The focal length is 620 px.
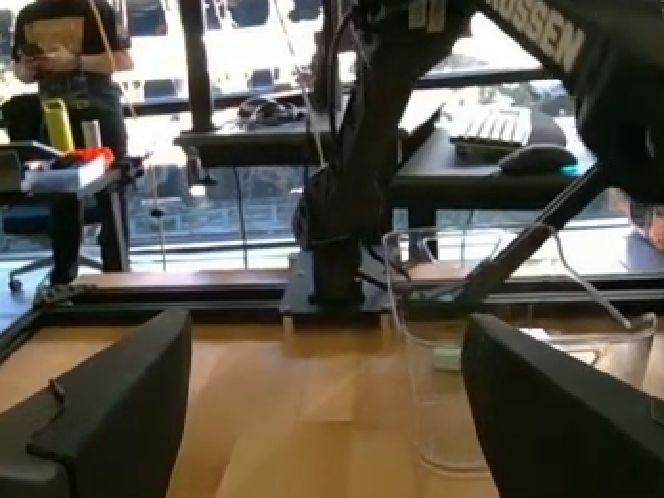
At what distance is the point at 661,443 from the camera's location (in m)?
0.065

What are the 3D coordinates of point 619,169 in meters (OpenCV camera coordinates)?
(0.119, -0.034, 0.272)

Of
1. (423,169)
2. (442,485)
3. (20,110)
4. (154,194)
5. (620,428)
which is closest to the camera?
(620,428)

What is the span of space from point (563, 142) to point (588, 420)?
1.169m

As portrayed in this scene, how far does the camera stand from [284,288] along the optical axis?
769mm

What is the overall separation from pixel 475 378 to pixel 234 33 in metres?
3.138

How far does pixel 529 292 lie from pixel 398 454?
0.303m

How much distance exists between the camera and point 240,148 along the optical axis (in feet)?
3.853

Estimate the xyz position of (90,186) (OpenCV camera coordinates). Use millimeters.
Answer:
(-829, -213, 2045)

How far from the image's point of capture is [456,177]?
1076 mm

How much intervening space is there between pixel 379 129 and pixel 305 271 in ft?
0.952

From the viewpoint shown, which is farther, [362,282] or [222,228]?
[222,228]

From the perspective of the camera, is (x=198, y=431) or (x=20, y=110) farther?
(x=20, y=110)

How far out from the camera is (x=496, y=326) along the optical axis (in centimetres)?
9.8

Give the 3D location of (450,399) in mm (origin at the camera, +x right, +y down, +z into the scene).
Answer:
(103, 133, 567)

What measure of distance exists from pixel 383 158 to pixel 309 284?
236 millimetres

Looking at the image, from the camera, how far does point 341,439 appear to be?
51.9 centimetres

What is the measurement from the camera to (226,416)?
55.3 centimetres

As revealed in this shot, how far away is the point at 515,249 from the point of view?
691mm

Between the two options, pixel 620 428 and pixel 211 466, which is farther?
pixel 211 466

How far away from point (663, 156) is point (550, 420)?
20.5 centimetres

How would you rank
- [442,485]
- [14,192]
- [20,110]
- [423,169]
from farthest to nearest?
[20,110] > [14,192] > [423,169] > [442,485]

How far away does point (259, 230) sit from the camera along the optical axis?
119.36 inches
